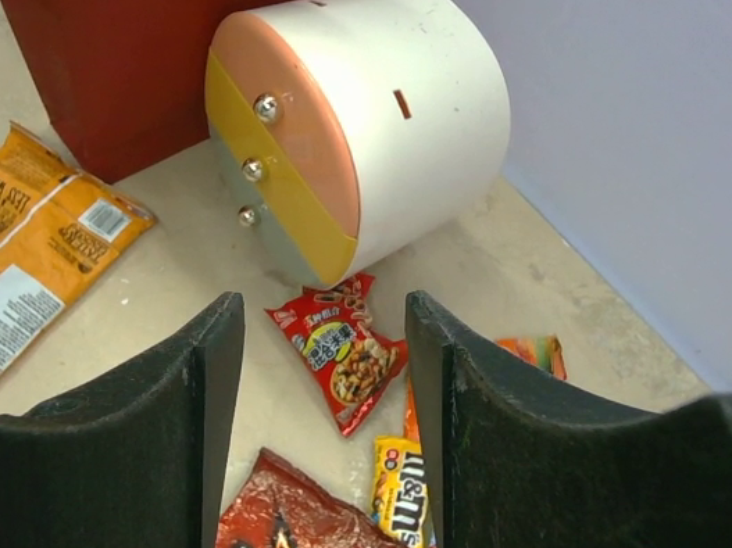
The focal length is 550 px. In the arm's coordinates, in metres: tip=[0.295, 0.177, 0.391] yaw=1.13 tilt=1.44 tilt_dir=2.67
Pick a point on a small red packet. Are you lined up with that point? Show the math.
Small red packet: pixel (354, 361)
Going straight down, the gripper lands at: (241, 486)
Gap right in the picture ≈ 0.089 m
Gap up in the picture ≈ 0.100 m
Picture right, in the arm's axes = (cos(yaw), sin(yaw)) = (cos(1.13), sin(1.13)) = (0.427, 0.904)
Picture up, in the arm's axes = (-sin(yaw), cos(yaw)) = (-0.904, 0.427)
Move = gap right · picture right + gap up · picture up = 0.089 · (0.427, 0.904) + 0.100 · (-0.904, 0.427) = (-0.052, 0.123) m
New position = tip + move = (0.295, 0.177) + (-0.052, 0.123) = (0.243, 0.300) m
Length of the move = √((-0.052)² + 0.123²) = 0.134 m
Lined up (within 0.02 m)? 0.134 ≥ 0.02, so no
